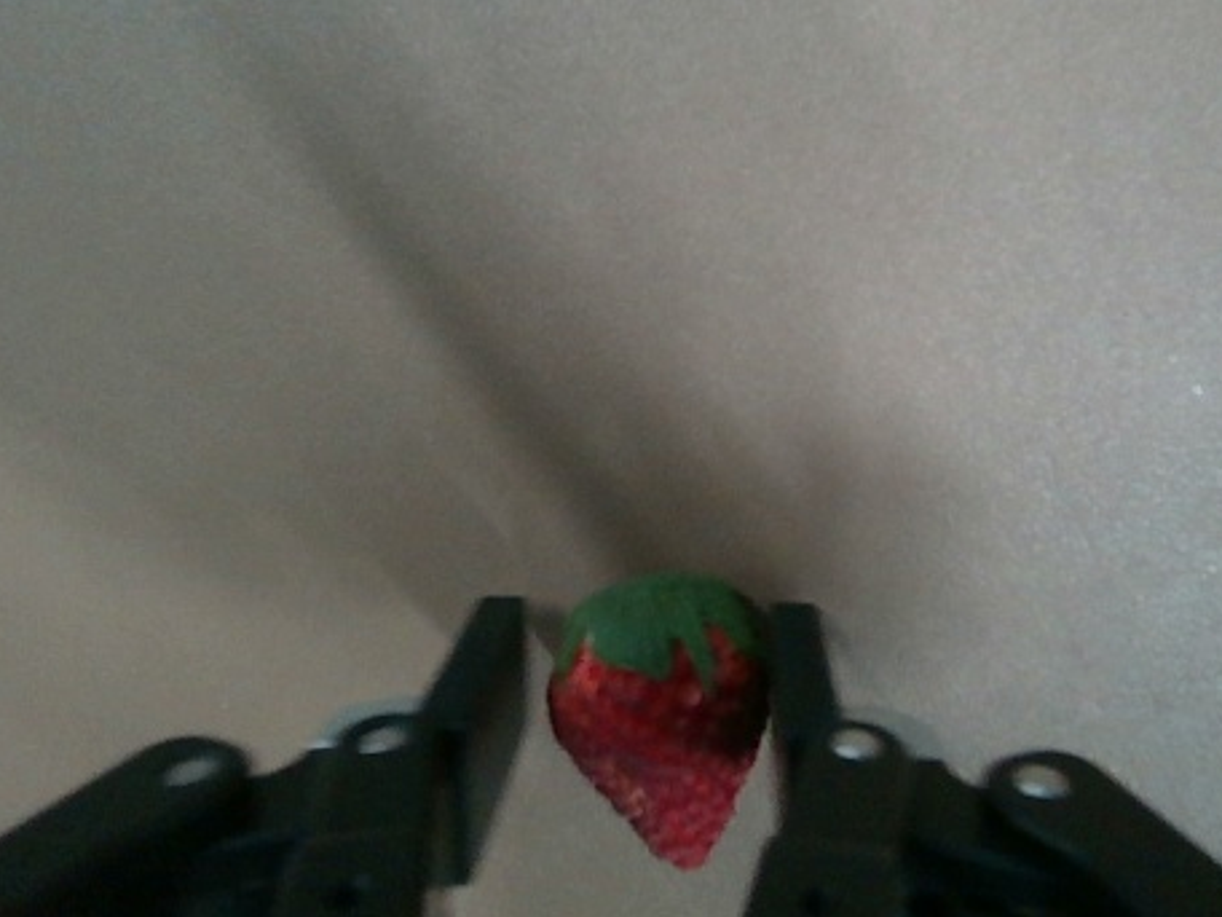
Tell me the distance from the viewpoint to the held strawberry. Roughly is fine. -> The distance between the lens and the held strawberry is 14 cm.
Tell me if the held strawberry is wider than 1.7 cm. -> yes
